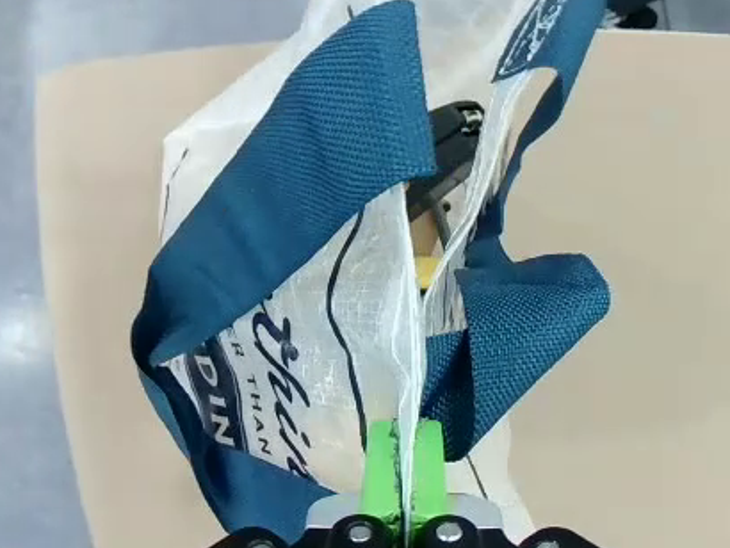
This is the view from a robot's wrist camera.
Prompt: Depth of the spot at pixel (520, 431) from the viewer?
[A] 329.0 centimetres
[B] 174.7 centimetres
[C] 49.2 centimetres
[D] 92.7 centimetres
Response: C

Prompt: how far away is the spot at pixel (298, 22) from the spot at pixel (520, 486)
[A] 113.2 centimetres
[B] 189.6 centimetres
Response: A

Prompt: What's the distance from my viewpoint to the spot at pixel (298, 22)?
[A] 68.9 centimetres
[B] 35.9 centimetres
[C] 132.4 centimetres
[D] 254.5 centimetres
Response: C

Prompt: Taking depth into account, what's the distance between the spot at pixel (600, 386) and the spot at pixel (574, 100)?
[A] 23.5 centimetres
[B] 15.8 centimetres
Response: A

Prompt: Give the depth of the spot at pixel (600, 386) relative to the camera.
[A] 21.6 centimetres
[B] 49.6 centimetres
[C] 75.1 centimetres
[D] 32.8 centimetres
Response: B

